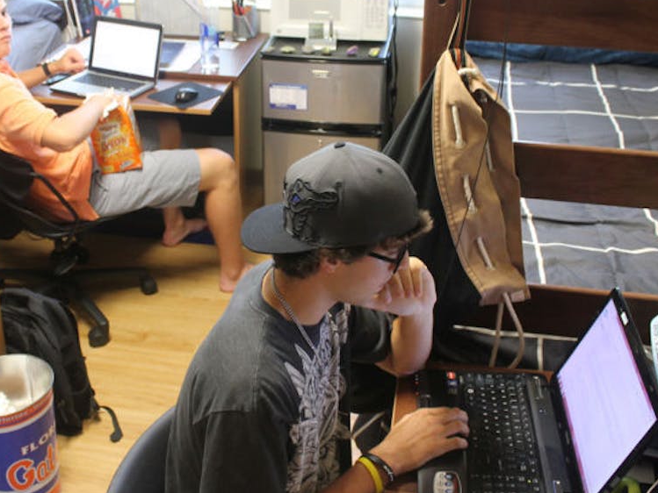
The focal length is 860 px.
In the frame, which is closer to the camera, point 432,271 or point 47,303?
point 432,271

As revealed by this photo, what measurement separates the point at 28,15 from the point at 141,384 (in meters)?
1.81

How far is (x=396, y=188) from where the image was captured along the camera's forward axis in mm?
1336

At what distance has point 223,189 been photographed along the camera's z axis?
321 centimetres

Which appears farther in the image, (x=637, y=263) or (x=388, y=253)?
(x=637, y=263)

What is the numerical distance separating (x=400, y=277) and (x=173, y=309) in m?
1.74

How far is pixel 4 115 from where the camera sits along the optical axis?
8.91 ft

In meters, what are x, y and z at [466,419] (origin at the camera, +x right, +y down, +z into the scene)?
(0.25, 0.31, 1.54)

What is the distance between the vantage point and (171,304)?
10.5 feet

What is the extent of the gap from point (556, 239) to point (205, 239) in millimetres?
1715

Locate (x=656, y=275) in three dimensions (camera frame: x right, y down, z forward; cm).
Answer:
(83, 7, 216)

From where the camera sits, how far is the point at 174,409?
4.84 feet

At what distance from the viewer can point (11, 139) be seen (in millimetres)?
2762

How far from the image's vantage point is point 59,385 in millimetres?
2528

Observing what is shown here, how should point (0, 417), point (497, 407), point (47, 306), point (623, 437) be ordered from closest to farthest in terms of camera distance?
point (623, 437) < point (497, 407) < point (0, 417) < point (47, 306)

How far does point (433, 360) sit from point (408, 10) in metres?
2.54

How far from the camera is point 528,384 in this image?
1641 millimetres

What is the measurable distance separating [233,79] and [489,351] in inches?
72.6

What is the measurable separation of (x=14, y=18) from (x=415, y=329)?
2737 millimetres

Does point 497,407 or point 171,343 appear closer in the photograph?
point 497,407

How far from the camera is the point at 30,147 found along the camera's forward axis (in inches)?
110

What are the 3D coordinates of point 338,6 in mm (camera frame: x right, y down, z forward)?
(40, -990, 3569)

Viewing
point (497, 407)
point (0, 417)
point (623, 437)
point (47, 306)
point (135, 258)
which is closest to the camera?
point (623, 437)
